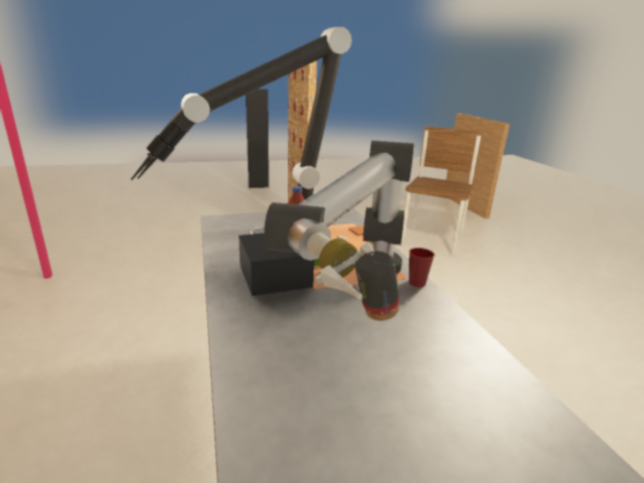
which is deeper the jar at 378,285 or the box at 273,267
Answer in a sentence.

The box is more distant.

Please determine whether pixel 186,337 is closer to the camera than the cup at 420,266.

no

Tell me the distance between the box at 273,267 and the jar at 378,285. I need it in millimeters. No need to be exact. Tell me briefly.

approx 455 millimeters

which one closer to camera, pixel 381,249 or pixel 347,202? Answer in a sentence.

Pixel 347,202 is closest.

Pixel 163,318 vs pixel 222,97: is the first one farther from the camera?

yes

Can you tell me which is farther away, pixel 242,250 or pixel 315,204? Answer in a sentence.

I'd go with pixel 242,250.

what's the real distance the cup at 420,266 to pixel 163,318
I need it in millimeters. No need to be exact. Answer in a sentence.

They're about 1585 millimeters apart.

